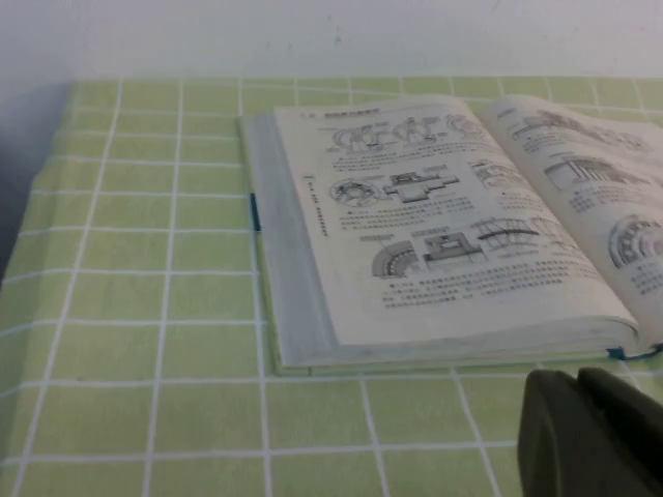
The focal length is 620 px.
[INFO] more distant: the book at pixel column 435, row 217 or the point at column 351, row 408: book at pixel column 435, row 217
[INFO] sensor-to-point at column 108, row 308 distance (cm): 33.4
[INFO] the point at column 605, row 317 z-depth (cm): 32.6
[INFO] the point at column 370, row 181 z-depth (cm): 42.8
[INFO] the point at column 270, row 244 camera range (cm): 38.5
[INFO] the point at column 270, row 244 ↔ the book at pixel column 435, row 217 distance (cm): 10.5
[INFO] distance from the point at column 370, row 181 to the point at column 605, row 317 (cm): 17.4
